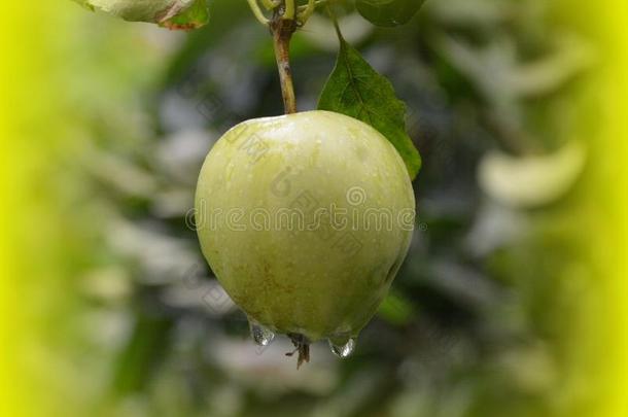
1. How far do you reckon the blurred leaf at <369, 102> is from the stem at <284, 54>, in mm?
about 55 mm
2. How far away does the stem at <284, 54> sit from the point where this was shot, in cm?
about 39.9 cm
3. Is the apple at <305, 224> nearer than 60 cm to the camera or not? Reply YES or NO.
YES
